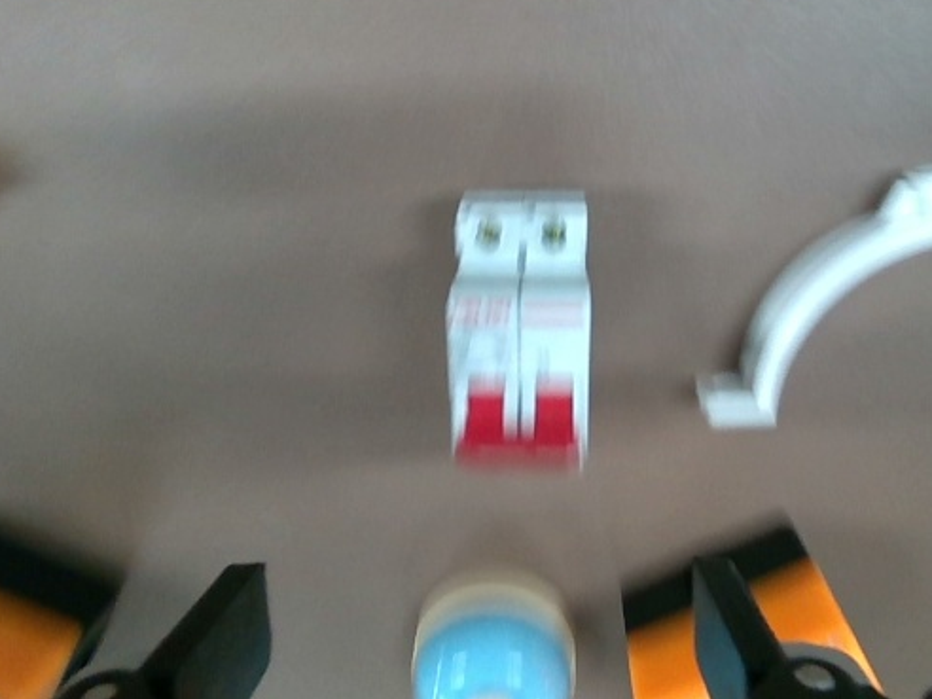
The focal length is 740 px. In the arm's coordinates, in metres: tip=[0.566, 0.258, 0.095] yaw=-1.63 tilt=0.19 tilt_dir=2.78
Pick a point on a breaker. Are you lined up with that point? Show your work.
Breaker: at (518, 315)
Where the gripper would land: (511, 393)
Error right in the image ≈ 0.007 m
Error up in the image ≈ 0.050 m
Image right, in the arm's axes = (cos(yaw), sin(yaw)) = (cos(-1.63), sin(-1.63)) = (-0.059, -0.998)
Image up, in the arm's axes = (-sin(yaw), cos(yaw)) = (0.998, -0.059)
Move = error right × image right + error up × image up = 0.007 × (-0.059, -0.998) + 0.050 × (0.998, -0.059) = (0.049, -0.010) m
New position = tip + move = (0.566, 0.258) + (0.049, -0.010) = (0.615, 0.248) m
Distance to move = √(0.049² + (-0.010)²) = 0.050 m
Lined up (within 0.02 m)? 0.050 ≥ 0.02, so no
